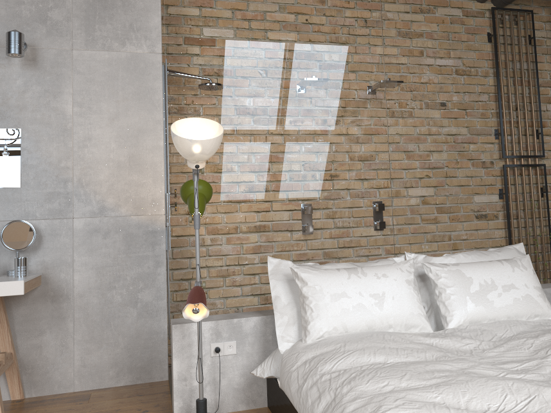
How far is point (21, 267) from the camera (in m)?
3.331
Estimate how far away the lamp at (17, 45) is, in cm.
363.2
